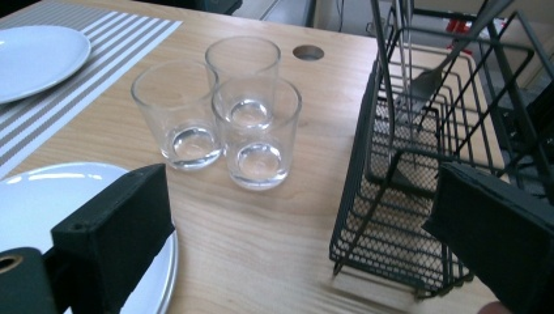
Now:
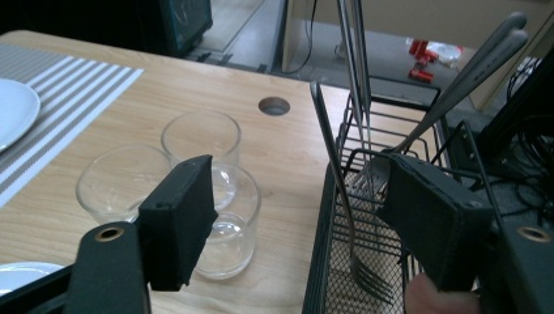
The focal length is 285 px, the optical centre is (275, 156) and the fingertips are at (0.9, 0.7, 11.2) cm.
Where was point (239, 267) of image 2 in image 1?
[276, 181]
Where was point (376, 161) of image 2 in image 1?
[417, 84]
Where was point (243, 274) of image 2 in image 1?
[280, 188]
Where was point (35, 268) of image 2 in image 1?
[84, 174]
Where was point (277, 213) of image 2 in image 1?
[312, 140]
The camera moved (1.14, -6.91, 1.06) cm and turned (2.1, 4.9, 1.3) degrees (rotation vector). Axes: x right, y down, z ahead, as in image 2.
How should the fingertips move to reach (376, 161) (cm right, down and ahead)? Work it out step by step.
In image 1: (417, 84)
Lens distortion: small
Corrected for the turn = (417, 84) rotated by (-2.1, -4.9, -1.3) degrees = (385, 95)
Disparity in y = 95 − 161 = -66 px
Pixels from centre = 95 − 156 = -61 px
Depth = (focal length × move down − pixels from centre × move ahead) ÷ disparity = (285 × (-6.91) − (-61) × 1.06) ÷ (-66) = (-1969.35 − (-64.66)) ÷ (-66) = -1904.69 ÷ (-66) = 28.9 cm
Right of the camera = (x − centre x) × depth ÷ focal length = (376 − 275) × 28.9 ÷ 285 = 10.2 cm
Down from the camera = (y − centre y) × depth ÷ focal length = (161 − 156) × 28.9 ÷ 285 = 0.5 cm
From the fingertips = (right, down, depth) − fingertips = (10.2, 0.5, 28.9) − (0.9, 0.7, 11.2) = (9.3, -0.2, 17.7) cm
Between the fingers? no
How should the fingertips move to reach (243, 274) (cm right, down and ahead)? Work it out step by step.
In image 1: (280, 188)
Lens distortion: small
Corrected for the turn = (280, 188) rotated by (-2.1, -4.9, -1.3) degrees = (256, 199)
Disparity in y = 199 − 274 = -75 px
Pixels from centre = 199 − 156 = 43 px
Depth = (focal length × move down − pixels from centre × move ahead) ÷ disparity = (285 × (-6.91) − 43 × 1.06) ÷ (-75) = (-1969.35 − 45.58) ÷ (-75) = -2014.93 ÷ (-75) = 26.9 cm
Right of the camera = (x − centre x) × depth ÷ focal length = (243 − 275) × 26.9 ÷ 285 = -3.0 cm
Down from the camera = (y − centre y) × depth ÷ focal length = (274 − 156) × 26.9 ÷ 285 = 11.1 cm
From the fingertips = (right, down, depth) − fingertips = (-3.0, 11.1, 26.9) − (0.9, 0.7, 11.2) = (-3.9, 10.4, 15.7) cm
Between the fingers? no
